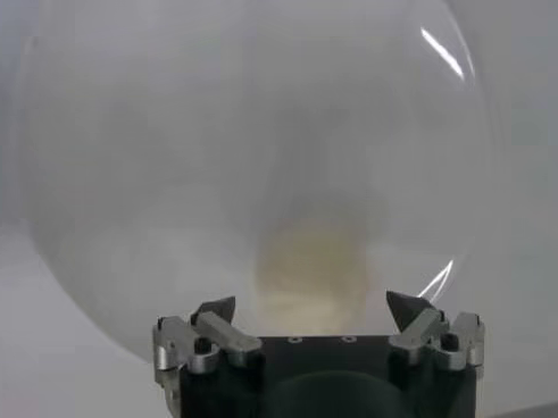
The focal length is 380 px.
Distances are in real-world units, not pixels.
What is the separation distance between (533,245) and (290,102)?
0.263 metres

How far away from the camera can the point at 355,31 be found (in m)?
0.265

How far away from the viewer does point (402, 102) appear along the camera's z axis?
0.284 meters

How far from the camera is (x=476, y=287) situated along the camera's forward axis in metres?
0.329

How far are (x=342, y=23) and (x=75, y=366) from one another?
0.986ft

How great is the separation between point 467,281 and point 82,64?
33.8 cm

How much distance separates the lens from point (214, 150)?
263 millimetres

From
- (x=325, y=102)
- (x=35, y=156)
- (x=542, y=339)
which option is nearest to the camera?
(x=35, y=156)

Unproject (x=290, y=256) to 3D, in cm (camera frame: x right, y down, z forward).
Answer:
(0.9, 3.6, 28.6)

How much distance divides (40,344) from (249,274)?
14.5 centimetres

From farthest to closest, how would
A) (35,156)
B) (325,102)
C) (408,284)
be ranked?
(408,284) → (325,102) → (35,156)

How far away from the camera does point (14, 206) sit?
242 mm

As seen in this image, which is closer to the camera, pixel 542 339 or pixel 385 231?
pixel 385 231

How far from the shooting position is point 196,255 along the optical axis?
271mm

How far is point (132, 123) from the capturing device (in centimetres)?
24.9

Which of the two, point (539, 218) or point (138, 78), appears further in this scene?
point (539, 218)

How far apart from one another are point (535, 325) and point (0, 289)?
442 mm

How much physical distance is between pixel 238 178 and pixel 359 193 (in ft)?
0.312

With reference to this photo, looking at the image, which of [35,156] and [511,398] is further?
[511,398]

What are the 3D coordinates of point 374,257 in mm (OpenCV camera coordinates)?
(77, 39, 301)

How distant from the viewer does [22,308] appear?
0.250 meters

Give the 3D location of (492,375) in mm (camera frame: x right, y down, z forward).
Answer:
(204, 158, 345)

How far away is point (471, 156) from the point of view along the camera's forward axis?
0.306 m
